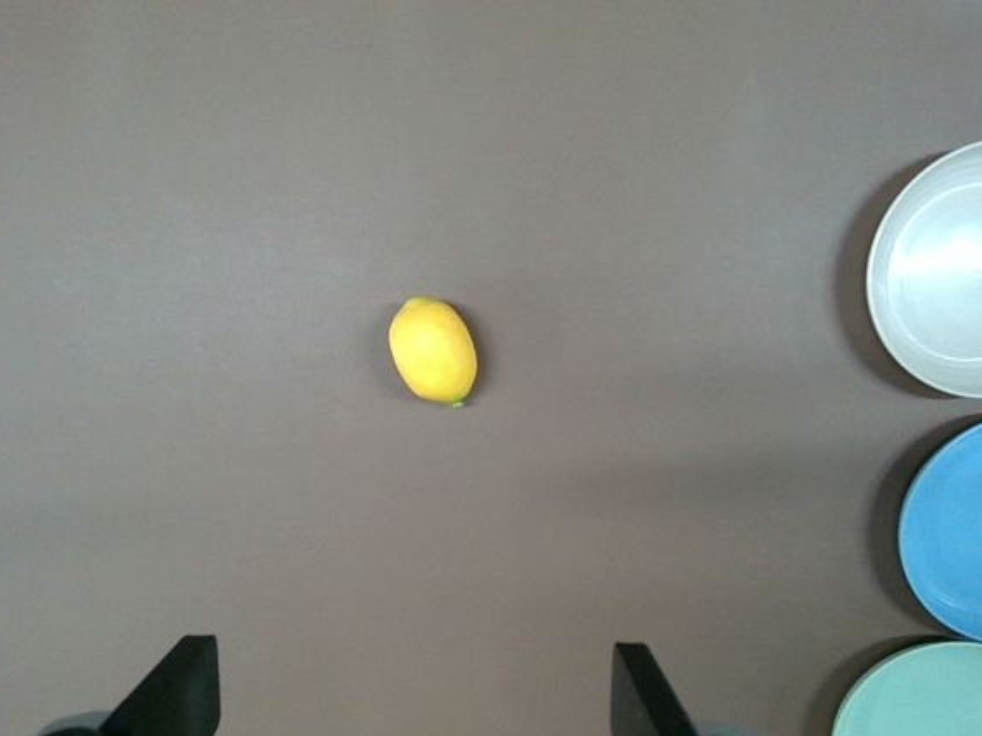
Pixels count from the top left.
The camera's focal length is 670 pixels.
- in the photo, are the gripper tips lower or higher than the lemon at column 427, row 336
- lower
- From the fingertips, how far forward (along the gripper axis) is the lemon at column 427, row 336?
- about 359 millimeters
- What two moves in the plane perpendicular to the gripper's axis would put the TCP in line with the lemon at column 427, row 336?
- left by 14 millimeters / up by 97 millimeters
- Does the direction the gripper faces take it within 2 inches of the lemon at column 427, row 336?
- no
